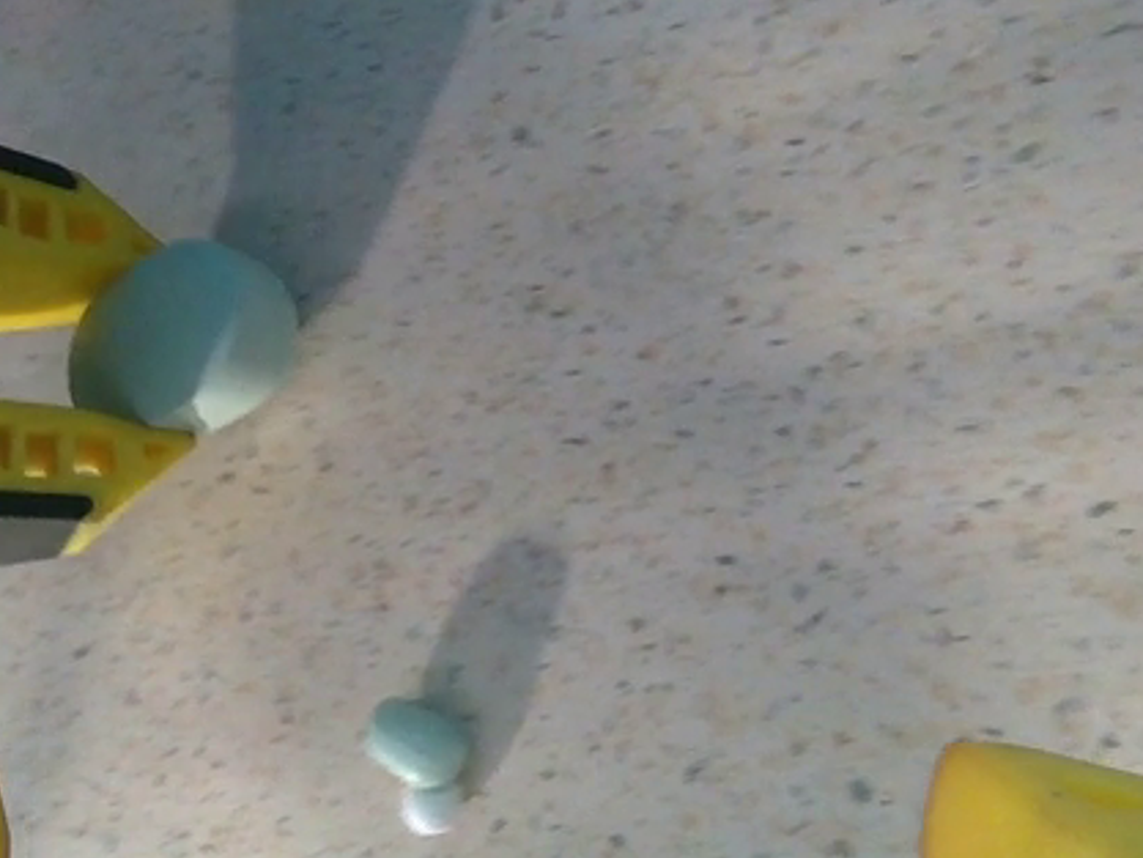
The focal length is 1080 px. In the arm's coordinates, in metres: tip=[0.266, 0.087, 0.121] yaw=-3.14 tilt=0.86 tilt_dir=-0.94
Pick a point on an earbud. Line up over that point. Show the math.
Earbud: pixel (418, 763)
Where the gripper would land: (825, 709)
Error right in the picture ≈ -0.077 m
Error up in the picture ≈ -0.012 m
Picture right, in the arm's axes = (cos(yaw), sin(yaw)) = (cos(-3.14), sin(-3.14)) = (-1.000, -0.002)
Picture up, in the arm's axes = (-sin(yaw), cos(yaw)) = (0.002, -1.000)
Move = error right · picture right + error up · picture up = -0.077 · (-1.000, -0.002) + (-0.012) · (0.002, -1.000) = (0.077, 0.012) m
Goal = tip + move = (0.266, 0.087) + (0.077, 0.012) = (0.343, 0.099) m
Length of the move = √(0.077² + 0.012²) = 0.078 m
Lined up before the move (within 0.02 m)? 0.078 ≥ 0.02, so no
